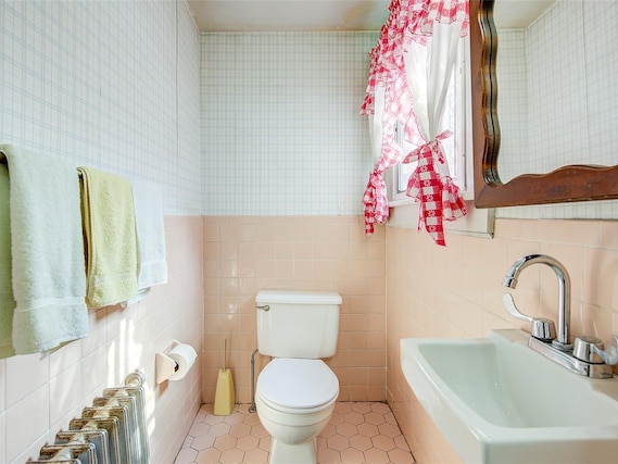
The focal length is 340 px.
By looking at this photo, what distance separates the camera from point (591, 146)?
695 mm

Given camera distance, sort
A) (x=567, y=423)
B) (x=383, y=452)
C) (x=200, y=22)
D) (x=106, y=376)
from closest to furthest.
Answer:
(x=567, y=423) → (x=106, y=376) → (x=383, y=452) → (x=200, y=22)

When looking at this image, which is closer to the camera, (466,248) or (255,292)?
(466,248)

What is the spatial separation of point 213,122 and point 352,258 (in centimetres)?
127

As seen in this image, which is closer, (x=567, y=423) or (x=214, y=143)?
(x=567, y=423)

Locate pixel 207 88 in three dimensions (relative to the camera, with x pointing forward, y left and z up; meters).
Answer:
(2.19, 0.66, 0.93)

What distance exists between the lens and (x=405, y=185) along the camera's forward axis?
200 centimetres

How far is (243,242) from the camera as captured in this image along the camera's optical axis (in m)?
2.20

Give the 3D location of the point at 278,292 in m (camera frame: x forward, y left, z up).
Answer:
(2.09, 0.19, -0.38)

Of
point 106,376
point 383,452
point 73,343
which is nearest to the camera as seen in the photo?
point 73,343

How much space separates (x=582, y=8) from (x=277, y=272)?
1.81 metres

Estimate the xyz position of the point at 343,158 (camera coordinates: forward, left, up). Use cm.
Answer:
(223, -22, 48)

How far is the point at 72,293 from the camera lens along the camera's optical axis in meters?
0.72

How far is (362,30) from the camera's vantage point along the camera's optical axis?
87.2 inches

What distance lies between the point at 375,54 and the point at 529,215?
1466 millimetres

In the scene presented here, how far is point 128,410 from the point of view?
1.01 meters

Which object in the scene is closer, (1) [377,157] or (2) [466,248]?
(2) [466,248]

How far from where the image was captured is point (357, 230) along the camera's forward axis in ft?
7.28

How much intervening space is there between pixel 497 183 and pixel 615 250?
0.32 meters

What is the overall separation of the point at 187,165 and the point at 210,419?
60.0 inches

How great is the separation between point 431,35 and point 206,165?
1473mm

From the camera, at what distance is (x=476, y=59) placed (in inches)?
39.0

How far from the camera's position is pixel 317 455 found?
173cm
